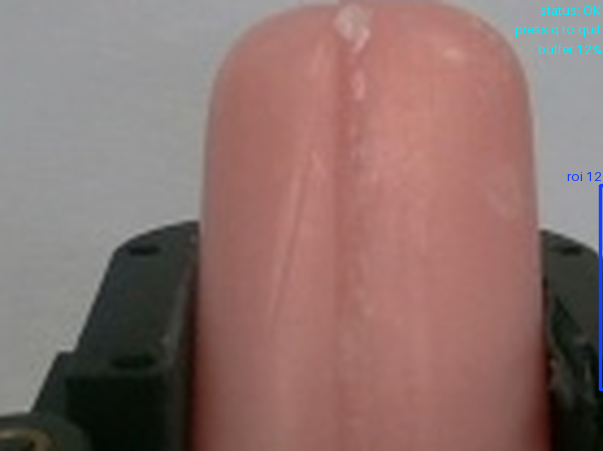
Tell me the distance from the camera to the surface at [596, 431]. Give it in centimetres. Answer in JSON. {"estimate_cm": 7.9}
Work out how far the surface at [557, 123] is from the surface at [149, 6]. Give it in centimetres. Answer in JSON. {"estimate_cm": 8.0}
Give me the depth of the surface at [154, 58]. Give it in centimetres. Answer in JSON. {"estimate_cm": 17.7}
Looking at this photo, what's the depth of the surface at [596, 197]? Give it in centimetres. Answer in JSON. {"estimate_cm": 17.7}
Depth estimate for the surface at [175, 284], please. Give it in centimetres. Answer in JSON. {"estimate_cm": 9.6}
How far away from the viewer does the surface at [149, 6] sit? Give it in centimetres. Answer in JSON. {"estimate_cm": 18.2}
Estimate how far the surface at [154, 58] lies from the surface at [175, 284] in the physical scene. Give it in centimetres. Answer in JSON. {"estimate_cm": 9.0}
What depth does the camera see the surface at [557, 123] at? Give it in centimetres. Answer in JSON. {"estimate_cm": 18.3}
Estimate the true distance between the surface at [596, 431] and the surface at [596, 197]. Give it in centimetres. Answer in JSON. {"estimate_cm": 10.5}
